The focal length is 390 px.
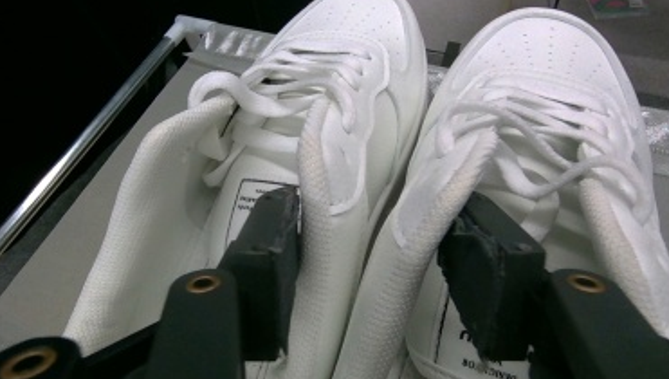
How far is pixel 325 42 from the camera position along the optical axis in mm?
181

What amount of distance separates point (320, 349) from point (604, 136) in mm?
119

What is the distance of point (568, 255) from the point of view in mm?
116

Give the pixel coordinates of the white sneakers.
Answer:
[460,161]

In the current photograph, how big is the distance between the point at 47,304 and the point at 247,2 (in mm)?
1119

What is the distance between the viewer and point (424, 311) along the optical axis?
0.135 m

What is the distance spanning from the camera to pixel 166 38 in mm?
306

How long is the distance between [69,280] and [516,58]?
0.843 ft

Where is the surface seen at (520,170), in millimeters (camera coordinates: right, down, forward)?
(59, -6, 124)

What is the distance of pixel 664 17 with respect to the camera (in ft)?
4.735

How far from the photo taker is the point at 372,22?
200 millimetres

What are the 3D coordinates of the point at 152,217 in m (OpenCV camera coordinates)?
(-0.060, 0.009, 0.130)

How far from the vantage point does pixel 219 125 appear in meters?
0.154

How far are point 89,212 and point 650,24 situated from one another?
6.167ft

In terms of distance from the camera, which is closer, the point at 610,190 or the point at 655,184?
the point at 610,190

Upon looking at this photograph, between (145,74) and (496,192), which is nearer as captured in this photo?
(496,192)

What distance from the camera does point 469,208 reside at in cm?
8.9

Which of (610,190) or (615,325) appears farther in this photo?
(610,190)
